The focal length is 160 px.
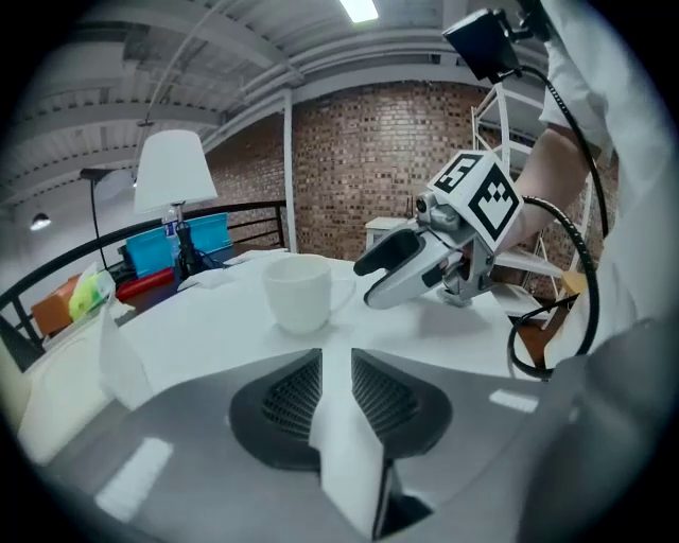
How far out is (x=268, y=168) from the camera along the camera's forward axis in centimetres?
213.1

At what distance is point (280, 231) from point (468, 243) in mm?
2455

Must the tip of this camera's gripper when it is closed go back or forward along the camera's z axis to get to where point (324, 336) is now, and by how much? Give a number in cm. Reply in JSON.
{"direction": "forward", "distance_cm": 7.3}

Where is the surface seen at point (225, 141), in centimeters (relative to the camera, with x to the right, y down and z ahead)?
(-226.9, -255.2, 225.1)

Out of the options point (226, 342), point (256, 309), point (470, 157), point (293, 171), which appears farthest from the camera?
point (293, 171)

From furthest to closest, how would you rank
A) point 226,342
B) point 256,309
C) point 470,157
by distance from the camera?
1. point 256,309
2. point 226,342
3. point 470,157

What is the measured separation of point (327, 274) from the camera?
0.168m

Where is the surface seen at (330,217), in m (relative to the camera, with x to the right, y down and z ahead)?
(-0.128, -0.691, 2.055)

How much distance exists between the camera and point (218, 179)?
2669 millimetres

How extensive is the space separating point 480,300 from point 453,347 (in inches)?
5.77

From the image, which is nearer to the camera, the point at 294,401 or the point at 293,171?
the point at 294,401

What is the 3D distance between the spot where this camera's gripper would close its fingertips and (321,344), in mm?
76

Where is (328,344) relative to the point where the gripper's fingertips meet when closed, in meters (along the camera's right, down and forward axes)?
(-0.021, 0.031, 0.063)

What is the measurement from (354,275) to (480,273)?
23.2 centimetres

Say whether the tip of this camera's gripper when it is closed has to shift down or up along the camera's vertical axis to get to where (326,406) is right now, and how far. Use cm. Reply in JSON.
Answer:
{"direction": "down", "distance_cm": 5.9}

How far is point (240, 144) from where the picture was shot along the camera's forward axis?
2158 millimetres

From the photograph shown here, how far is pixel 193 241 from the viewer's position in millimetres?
467

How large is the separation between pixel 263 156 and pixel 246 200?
865 mm

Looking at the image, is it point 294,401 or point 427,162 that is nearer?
point 294,401

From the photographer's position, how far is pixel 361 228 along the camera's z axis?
1941 millimetres

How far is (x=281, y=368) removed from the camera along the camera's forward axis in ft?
0.250

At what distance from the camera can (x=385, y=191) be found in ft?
5.445

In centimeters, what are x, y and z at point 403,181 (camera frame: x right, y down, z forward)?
(68.7, -95.8, 154.5)

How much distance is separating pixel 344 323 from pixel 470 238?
16.9 centimetres

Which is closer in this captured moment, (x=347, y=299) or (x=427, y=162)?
(x=347, y=299)

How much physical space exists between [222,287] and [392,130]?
6.709 feet

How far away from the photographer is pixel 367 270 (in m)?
0.227
